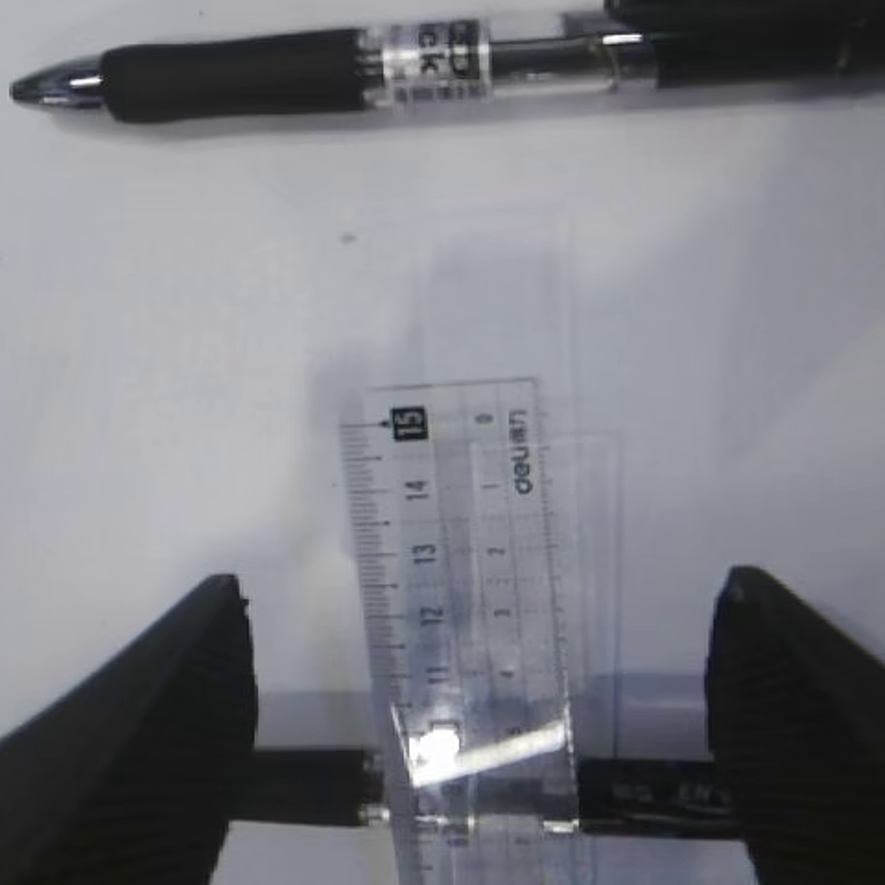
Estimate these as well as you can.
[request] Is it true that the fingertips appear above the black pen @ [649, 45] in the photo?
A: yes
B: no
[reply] B
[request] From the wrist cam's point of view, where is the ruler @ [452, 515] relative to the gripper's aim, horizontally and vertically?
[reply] 3 mm left, 6 mm up
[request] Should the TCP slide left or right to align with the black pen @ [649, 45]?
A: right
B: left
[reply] A
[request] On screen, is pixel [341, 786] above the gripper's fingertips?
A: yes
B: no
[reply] B
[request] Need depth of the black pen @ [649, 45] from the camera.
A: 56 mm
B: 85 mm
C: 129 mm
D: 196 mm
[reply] C
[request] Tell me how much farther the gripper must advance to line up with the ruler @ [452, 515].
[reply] 11 mm
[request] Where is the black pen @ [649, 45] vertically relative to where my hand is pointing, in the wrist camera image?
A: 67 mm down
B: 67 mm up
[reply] B
